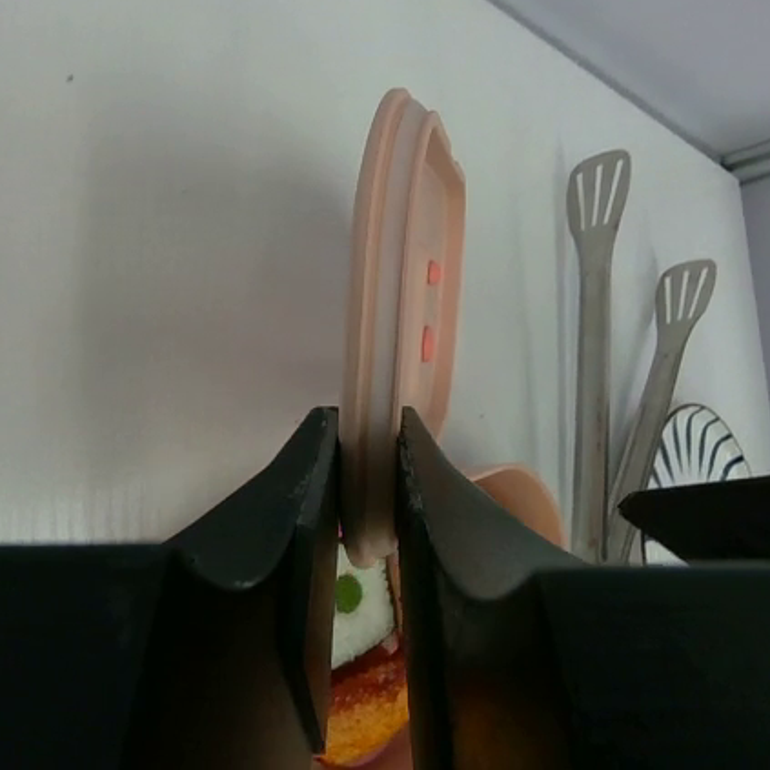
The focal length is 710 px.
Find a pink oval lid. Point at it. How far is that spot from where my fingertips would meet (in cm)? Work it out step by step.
Where the fingertips would meet: at (363, 426), depth ≈ 14.9 cm
Pink oval lid: at (412, 188), depth ≈ 13.4 cm
Ahead = object depth − fingertip depth = 13.4 − 14.9 = -1.5 cm
Right of the fingertips ≈ 0.9 cm
Down from the fingertips ≈ -4.7 cm
Straight-line distance = √(ahead² + right² + down²) = √((-1.5)² + 0.9² + (-4.7)²) = 5.0 cm
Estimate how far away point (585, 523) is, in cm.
40.2
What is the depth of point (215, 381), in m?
0.262
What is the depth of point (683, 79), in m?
0.566
